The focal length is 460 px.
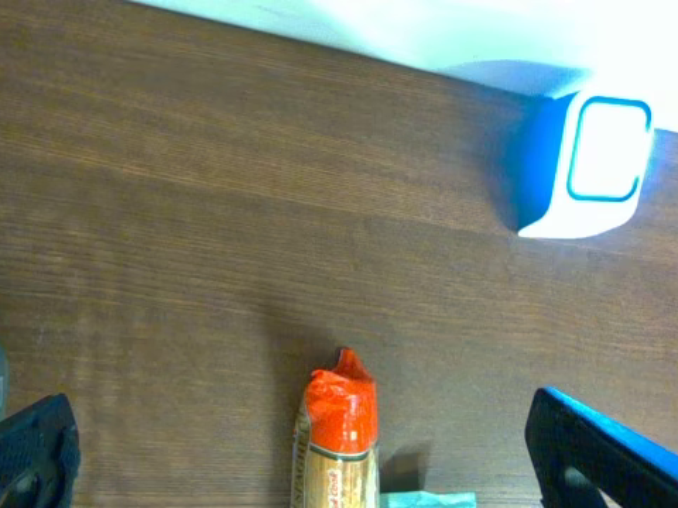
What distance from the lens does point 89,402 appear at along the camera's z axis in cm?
33.8

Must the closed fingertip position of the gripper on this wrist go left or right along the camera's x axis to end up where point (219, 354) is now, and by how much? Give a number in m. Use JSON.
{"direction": "left", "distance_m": 0.090}

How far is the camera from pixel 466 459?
0.422 meters

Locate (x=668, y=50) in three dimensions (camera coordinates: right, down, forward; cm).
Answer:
(27.7, -17.2, 40.4)

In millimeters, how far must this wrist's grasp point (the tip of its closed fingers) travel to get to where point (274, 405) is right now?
302

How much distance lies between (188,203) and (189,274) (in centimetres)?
5.9

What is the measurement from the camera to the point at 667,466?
66mm

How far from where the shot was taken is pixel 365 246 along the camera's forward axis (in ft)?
1.373

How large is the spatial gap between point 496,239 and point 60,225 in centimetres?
39.0

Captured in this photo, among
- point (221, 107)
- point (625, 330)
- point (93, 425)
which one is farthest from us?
point (625, 330)

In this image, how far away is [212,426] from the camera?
14.26 inches

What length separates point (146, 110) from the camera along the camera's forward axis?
376 mm

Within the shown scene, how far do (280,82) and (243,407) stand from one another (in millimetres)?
286

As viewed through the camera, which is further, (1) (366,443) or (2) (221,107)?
(2) (221,107)

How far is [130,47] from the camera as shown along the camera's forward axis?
0.378 m

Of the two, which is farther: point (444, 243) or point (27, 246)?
point (444, 243)

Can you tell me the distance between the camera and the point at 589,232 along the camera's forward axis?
0.453m

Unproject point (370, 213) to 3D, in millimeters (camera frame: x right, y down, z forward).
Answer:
(28, -37, 424)

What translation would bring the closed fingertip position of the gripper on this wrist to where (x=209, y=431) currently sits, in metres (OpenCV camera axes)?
(-0.096, 0.109, 0.267)

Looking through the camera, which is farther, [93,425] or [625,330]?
[625,330]

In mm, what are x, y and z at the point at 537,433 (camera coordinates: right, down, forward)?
(39, 35, 92)

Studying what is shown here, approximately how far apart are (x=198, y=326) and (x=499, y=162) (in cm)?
32.9

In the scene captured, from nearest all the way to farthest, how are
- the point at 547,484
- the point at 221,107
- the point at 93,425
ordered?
the point at 547,484
the point at 93,425
the point at 221,107

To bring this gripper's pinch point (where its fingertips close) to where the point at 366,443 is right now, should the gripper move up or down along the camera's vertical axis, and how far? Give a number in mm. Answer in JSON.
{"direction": "down", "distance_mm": 106}

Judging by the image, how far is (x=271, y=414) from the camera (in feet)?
1.237

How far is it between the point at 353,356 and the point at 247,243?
0.133 metres

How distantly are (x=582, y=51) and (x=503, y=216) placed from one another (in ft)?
0.518
